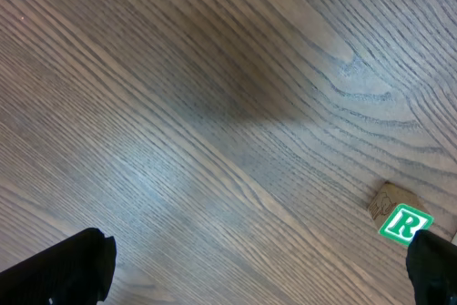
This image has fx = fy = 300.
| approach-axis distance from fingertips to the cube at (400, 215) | 9.8 centimeters |
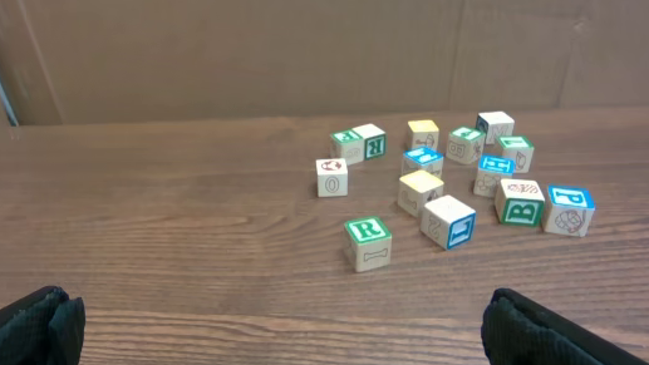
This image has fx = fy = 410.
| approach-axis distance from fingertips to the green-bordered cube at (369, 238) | 19.2 centimeters |
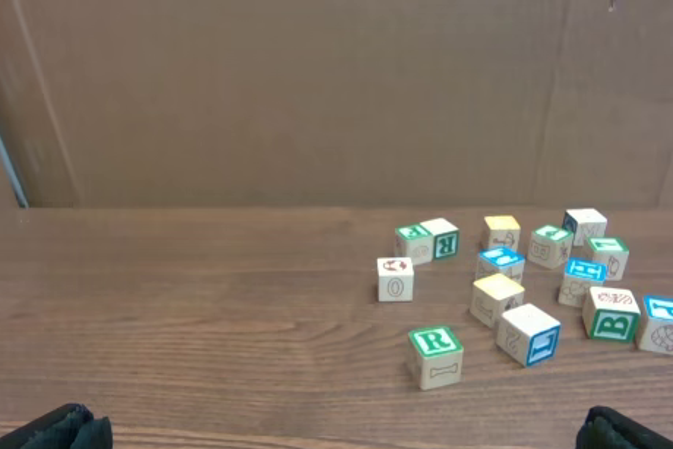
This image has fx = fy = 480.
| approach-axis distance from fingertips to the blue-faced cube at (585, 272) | 28.0 centimeters |
